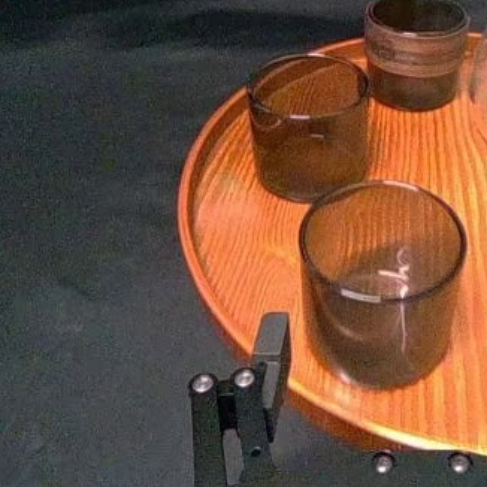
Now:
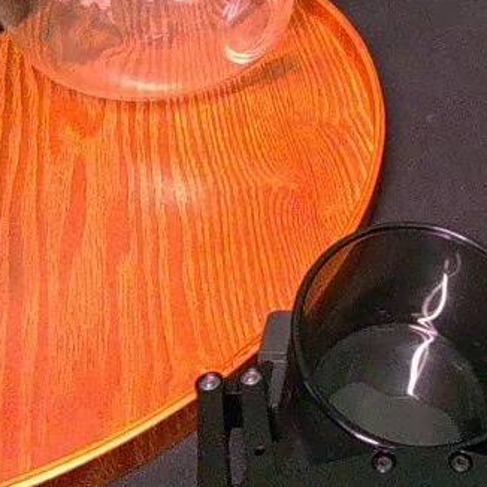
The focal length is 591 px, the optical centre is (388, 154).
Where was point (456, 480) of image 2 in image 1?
on the gripper
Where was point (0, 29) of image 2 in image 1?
[445, 105]
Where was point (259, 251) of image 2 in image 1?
out of view
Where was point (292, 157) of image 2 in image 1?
out of view
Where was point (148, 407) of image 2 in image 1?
out of view
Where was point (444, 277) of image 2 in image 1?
out of view
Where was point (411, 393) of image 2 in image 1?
out of view
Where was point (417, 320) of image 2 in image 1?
out of view
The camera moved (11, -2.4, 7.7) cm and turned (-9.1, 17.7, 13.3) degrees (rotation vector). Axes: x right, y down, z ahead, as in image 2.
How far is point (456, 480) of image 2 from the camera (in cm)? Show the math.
Same point in image 1: it moves with the camera, so can't triangulate
Estimated depth ≈ 12.0 cm
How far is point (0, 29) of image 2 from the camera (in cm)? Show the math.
Same point in image 1: (445, 105)
Lens distortion: too large to triangulate
Estimated depth ≈ 32.0 cm
